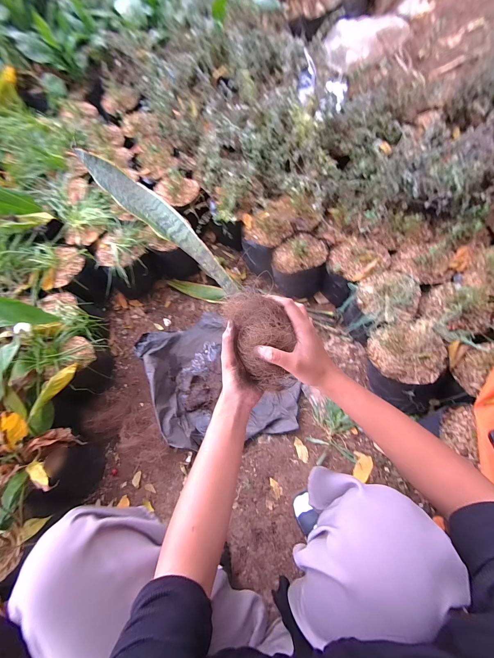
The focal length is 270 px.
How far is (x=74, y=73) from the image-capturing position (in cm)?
111.7

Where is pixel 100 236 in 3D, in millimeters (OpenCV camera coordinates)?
(-456, -287, 851)

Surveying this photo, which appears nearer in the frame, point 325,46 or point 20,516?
point 20,516

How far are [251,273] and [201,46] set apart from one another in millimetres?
827

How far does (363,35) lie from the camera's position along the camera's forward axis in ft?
3.975

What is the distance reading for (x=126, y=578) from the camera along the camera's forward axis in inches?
12.35

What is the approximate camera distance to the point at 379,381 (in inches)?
24.67

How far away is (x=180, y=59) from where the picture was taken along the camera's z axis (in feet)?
3.183

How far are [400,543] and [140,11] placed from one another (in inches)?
67.83

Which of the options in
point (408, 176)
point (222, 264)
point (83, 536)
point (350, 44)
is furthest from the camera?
point (350, 44)

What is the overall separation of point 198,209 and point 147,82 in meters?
0.577

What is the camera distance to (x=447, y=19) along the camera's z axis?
121.8 centimetres

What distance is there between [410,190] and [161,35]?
1.124m

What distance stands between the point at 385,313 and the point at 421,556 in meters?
0.512

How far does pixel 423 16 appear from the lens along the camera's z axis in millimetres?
1264

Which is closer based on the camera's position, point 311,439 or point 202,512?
point 202,512

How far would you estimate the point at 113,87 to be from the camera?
3.547ft

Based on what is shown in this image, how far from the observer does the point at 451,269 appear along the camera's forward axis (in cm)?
69.2

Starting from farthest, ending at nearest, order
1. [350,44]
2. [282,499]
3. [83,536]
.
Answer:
[350,44] → [282,499] → [83,536]

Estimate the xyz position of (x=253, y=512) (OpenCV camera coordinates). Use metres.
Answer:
(0.016, 0.430, 0.641)

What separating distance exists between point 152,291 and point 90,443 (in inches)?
19.61

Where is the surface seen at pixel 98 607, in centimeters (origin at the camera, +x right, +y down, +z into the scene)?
(-16.1, 30.2, 29.7)

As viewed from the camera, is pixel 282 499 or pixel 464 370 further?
pixel 282 499
